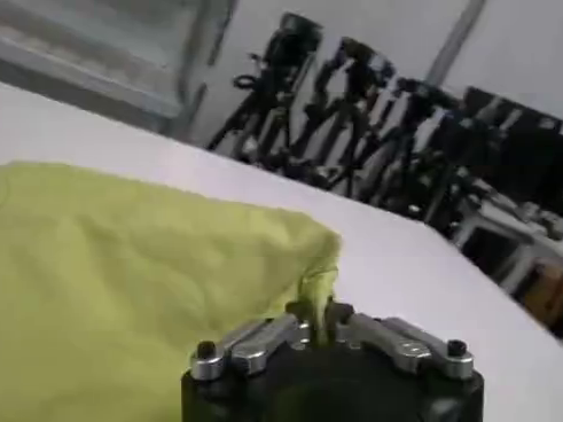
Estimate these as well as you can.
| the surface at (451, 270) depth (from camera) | 22.8 in. |
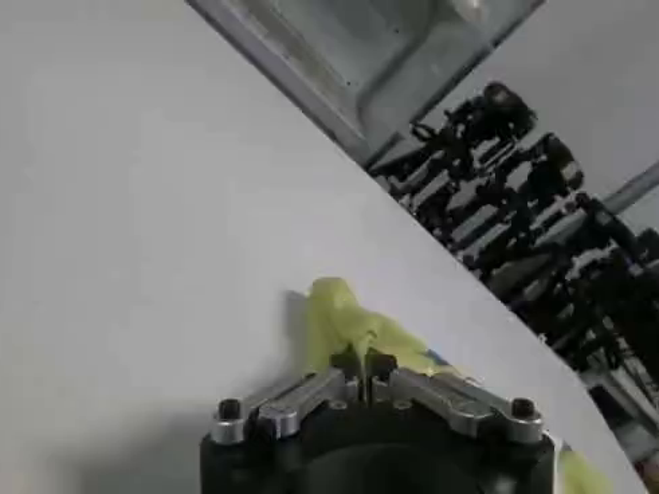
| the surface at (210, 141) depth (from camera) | 12.7 in. |
